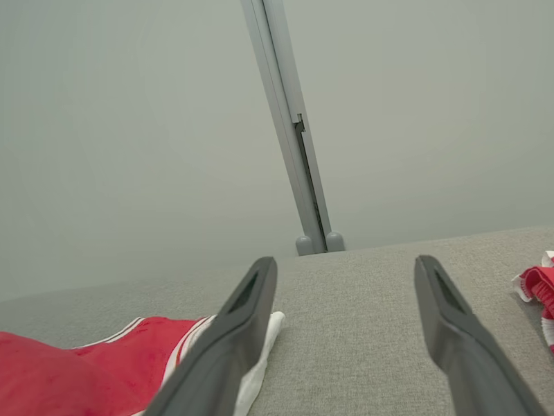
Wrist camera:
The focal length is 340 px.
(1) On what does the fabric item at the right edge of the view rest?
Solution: It rests on the grey, textured surface.
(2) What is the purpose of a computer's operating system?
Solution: It manages the hardware and provides services on which other programs run.
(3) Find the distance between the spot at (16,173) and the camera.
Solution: 88.1 cm.
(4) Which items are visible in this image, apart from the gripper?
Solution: Two red and white cloths, a grey surface, a metal post
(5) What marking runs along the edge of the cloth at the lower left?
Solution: Contrasting stripes
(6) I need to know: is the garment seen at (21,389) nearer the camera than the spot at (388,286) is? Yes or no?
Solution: Yes.
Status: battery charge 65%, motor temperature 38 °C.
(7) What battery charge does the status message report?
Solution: The reported battery charge is 65%.
